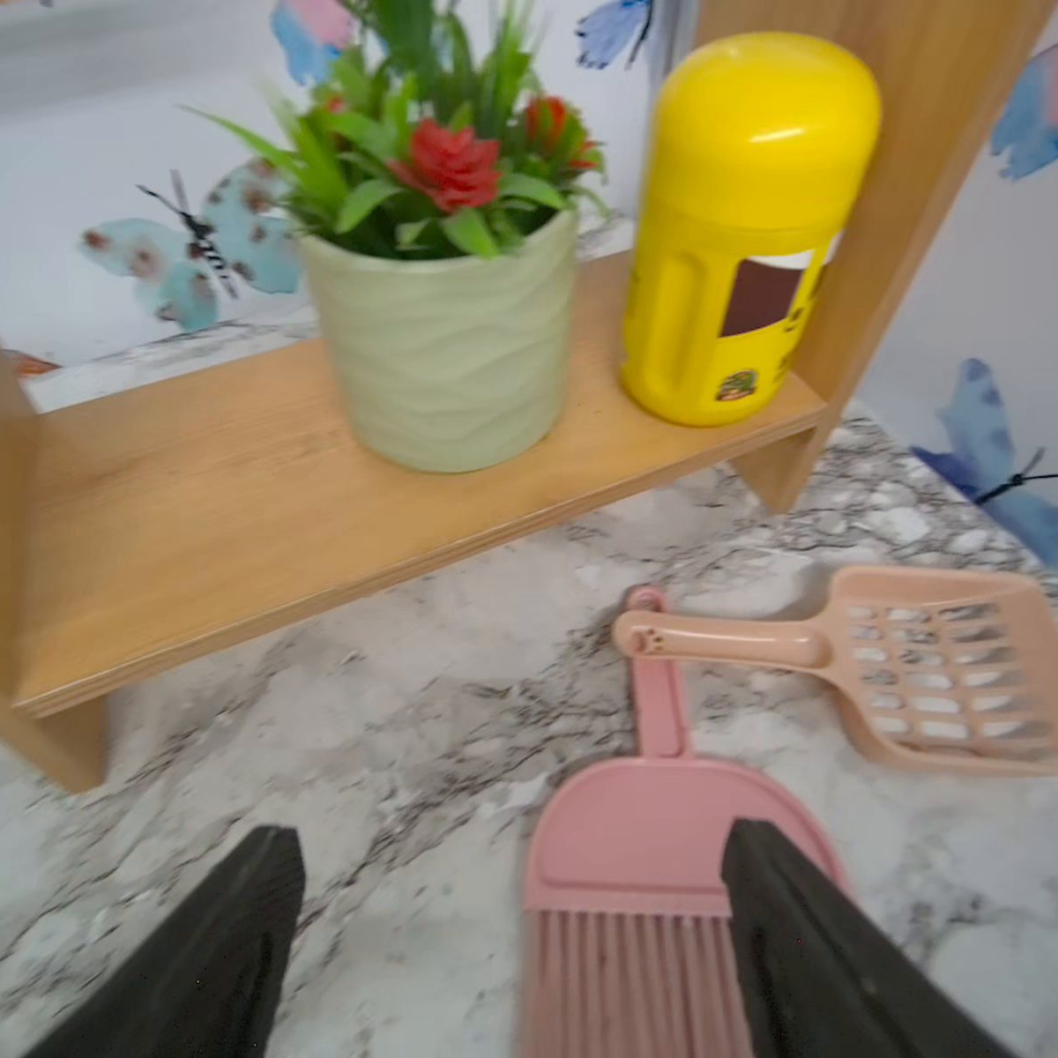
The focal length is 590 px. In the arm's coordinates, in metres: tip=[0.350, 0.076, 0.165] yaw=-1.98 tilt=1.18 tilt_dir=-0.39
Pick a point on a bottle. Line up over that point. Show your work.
Bottle: at (769, 100)
Spot straight below the gripper: (516, 984)
Error right in the image ≈ 0.086 m
Error up in the image ≈ 0.191 m
Image right, in the arm's axes = (cos(yaw), sin(yaw)) = (cos(-1.98), sin(-1.98)) = (-0.398, -0.917)
Image up, in the arm's axes = (-sin(yaw), cos(yaw)) = (0.917, -0.398)
Move = error right · image right + error up · image up = 0.086 · (-0.398, -0.917) + 0.191 · (0.917, -0.398) = (0.141, -0.155) m
New position = tip + move = (0.350, 0.076) + (0.141, -0.155) = (0.491, -0.079) m
Distance to move = √(0.141² + (-0.155)²) = 0.210 m
Already lined up (within 0.02 m)? 0.210 ≥ 0.02, so no
